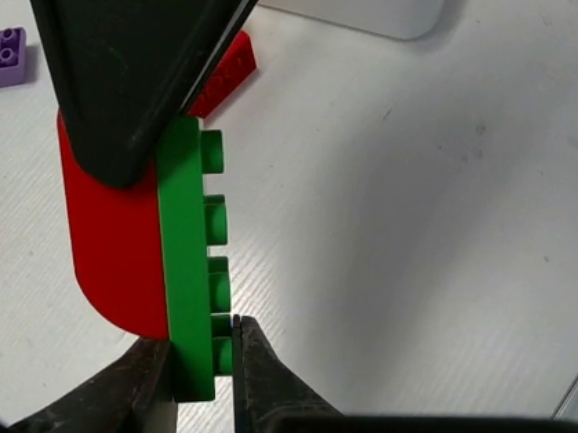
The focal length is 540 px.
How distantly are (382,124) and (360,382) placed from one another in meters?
0.15

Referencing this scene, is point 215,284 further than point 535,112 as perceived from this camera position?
No

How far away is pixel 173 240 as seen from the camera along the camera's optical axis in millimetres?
116

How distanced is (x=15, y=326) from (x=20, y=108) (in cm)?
15.1

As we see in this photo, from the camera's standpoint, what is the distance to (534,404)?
276 mm

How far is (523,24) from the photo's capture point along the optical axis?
13.69 inches

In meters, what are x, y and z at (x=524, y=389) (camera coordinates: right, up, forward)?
(0.118, -0.088, 0.279)

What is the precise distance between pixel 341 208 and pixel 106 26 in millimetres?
232

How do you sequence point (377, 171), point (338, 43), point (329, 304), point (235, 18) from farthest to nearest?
point (338, 43)
point (377, 171)
point (329, 304)
point (235, 18)

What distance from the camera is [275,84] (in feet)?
1.14

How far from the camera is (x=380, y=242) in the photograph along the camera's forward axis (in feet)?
1.02

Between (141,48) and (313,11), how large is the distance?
0.916ft

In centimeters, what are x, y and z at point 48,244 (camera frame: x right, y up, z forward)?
(-15.0, -1.7, 32.5)

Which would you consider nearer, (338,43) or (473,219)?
(473,219)

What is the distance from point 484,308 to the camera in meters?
0.29

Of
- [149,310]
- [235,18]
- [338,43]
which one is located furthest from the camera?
[338,43]

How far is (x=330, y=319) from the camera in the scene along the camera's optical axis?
0.30 m

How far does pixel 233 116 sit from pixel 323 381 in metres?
0.17

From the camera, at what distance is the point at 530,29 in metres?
0.35

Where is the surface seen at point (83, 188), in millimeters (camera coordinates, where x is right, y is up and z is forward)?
(-44, 6, 112)

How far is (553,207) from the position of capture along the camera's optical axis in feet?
1.01

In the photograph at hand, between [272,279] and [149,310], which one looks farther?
[272,279]

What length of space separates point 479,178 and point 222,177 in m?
0.15
